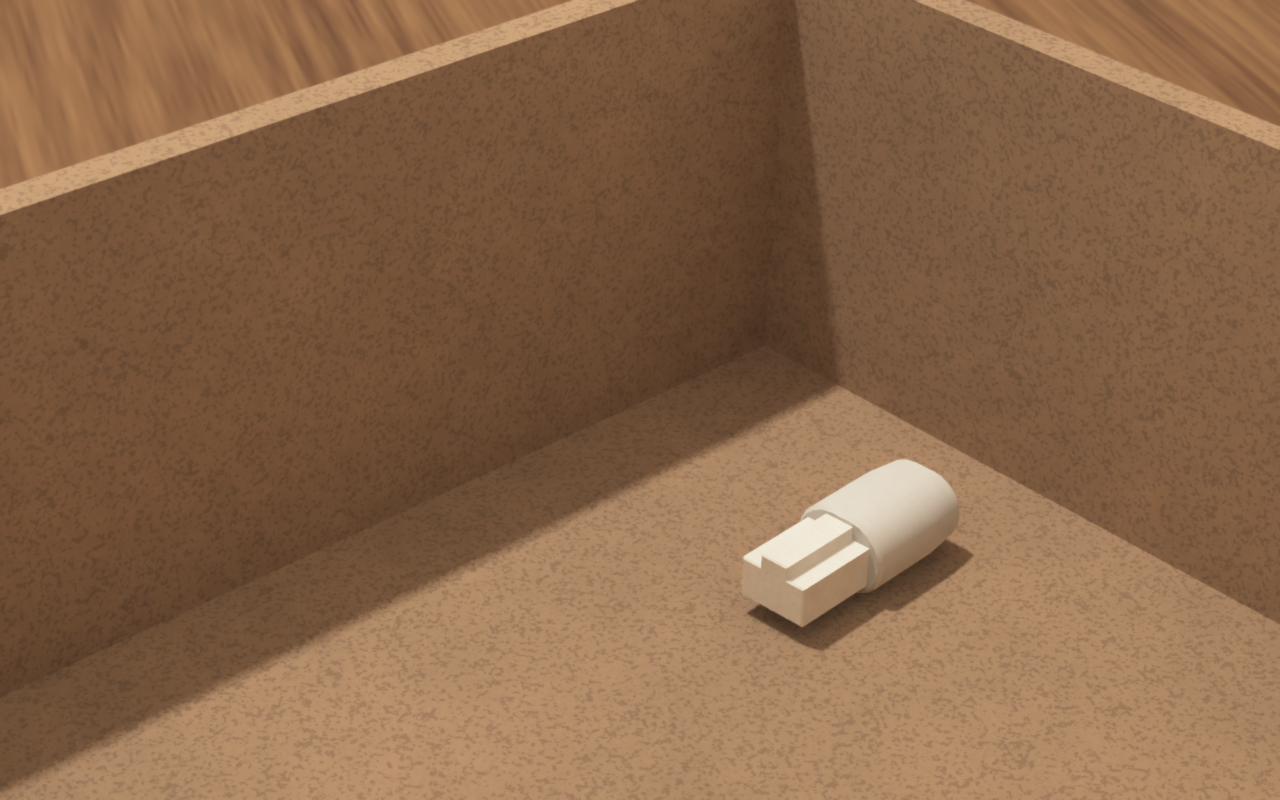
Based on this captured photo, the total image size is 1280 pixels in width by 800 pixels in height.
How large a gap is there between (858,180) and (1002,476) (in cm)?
5.2

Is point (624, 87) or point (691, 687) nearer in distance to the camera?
point (691, 687)

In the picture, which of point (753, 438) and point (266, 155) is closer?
point (266, 155)

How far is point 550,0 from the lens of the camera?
0.591 meters

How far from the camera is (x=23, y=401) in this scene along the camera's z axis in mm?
349

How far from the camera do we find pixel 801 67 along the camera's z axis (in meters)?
0.425

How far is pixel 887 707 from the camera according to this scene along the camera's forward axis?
37.1 cm

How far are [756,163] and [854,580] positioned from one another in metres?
0.081

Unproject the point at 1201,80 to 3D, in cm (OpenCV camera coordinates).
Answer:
(11.9, -6.8, 56.4)

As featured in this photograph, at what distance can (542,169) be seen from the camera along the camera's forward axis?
0.400 meters

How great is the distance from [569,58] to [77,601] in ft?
0.349

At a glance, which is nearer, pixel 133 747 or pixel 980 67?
pixel 133 747

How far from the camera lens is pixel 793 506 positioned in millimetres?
413

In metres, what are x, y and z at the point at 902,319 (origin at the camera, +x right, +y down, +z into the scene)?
(0.042, -0.013, 0.428)

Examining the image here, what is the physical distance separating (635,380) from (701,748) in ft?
0.294

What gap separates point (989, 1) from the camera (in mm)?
598

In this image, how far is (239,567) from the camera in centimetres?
38.9

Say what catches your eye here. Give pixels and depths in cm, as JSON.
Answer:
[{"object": "plug", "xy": [852, 541], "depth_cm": 38.8}]
